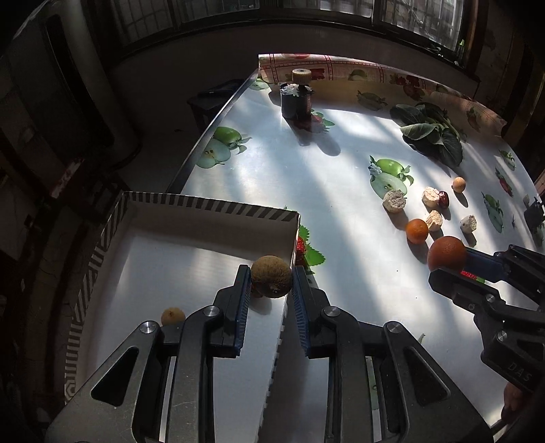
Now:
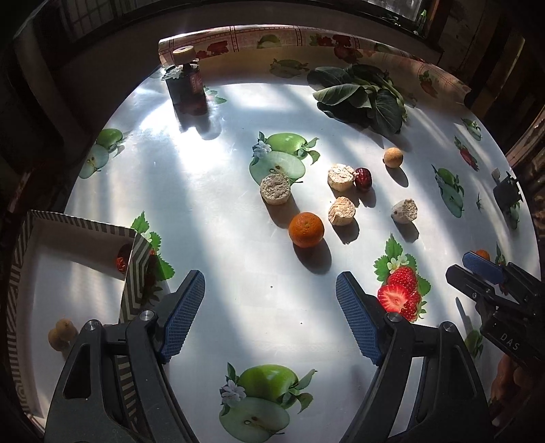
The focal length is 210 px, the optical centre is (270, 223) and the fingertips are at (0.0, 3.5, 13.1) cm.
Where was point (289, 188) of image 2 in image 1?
[405, 201]
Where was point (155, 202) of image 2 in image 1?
[296, 200]
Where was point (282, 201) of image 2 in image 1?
[400, 210]
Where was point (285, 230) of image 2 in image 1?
[402, 231]
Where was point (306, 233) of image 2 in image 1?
[421, 233]
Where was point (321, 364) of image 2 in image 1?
[428, 331]
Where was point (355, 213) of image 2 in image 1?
[442, 222]
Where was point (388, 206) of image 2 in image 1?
[458, 220]
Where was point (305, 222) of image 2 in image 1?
[419, 224]
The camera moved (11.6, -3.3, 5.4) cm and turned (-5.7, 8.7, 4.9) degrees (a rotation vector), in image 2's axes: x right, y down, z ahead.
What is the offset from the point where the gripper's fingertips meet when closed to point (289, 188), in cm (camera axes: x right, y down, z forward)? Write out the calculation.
Same point in image 1: (405, 201)
Lens distortion: too large to triangulate
Depth ≈ 19.4 cm
Right of the camera = (x - centre x) · depth / focal length = (289 - 270) · 19.4 / 210 = 1.8 cm
Down from the camera = (y - centre y) · depth / focal length = (188 - 223) · 19.4 / 210 = -3.2 cm
Offset = (right, down, depth) - fingertips = (1.8, -3.2, 19.4) - (0.0, 3.5, 13.1) = (1.8, -6.7, 6.3) cm
Between the fingers? no
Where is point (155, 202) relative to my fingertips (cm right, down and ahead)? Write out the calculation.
Same point in image 1: (296, 200)
Lens distortion: too large to triangulate
Depth ≈ 20.5 cm
Right of the camera ≈ -12.5 cm
Down from the camera ≈ -2.2 cm
Offset = (right, down, depth) - fingertips = (-12.5, -2.2, 20.5) - (0.0, 3.5, 13.1) = (-12.5, -5.7, 7.4) cm
Between the fingers? no
